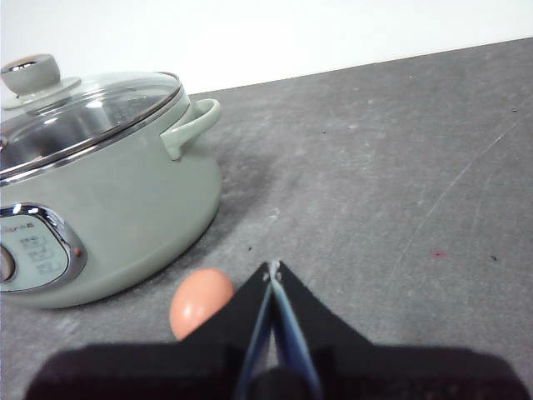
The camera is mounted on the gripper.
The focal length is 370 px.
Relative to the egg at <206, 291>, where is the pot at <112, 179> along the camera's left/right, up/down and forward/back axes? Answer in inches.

left: 2.8; up: 3.1; forward: 0.6

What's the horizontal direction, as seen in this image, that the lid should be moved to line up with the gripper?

right

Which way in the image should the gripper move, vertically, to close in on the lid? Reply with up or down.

up

